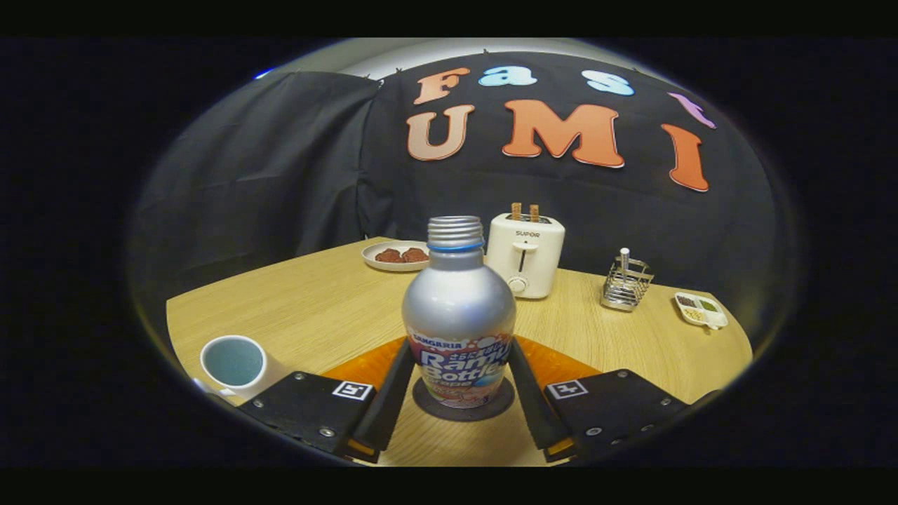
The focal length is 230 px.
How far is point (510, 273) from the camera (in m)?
0.396
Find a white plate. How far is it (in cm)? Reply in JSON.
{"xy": [400, 244], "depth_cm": 67.4}
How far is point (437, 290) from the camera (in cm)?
10.8
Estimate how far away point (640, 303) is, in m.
0.371
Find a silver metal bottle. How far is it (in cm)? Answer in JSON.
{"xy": [459, 311], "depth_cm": 10.3}
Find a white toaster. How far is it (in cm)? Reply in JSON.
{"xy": [525, 243], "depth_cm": 37.5}
